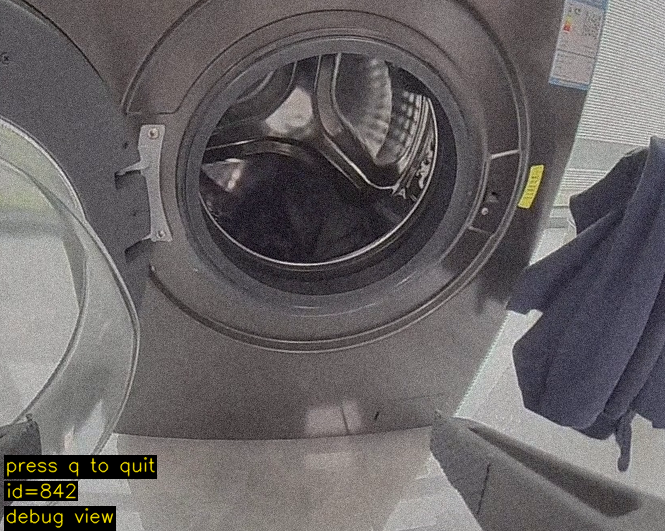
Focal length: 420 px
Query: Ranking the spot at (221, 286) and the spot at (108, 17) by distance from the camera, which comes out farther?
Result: the spot at (221, 286)
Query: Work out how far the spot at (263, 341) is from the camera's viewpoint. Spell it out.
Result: fifty-four centimetres
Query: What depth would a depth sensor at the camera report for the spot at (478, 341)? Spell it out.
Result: sixty-four centimetres
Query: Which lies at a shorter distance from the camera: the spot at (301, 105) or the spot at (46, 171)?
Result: the spot at (46, 171)
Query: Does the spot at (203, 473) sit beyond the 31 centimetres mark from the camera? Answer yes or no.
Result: yes
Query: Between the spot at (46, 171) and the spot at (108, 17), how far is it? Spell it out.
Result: seventeen centimetres
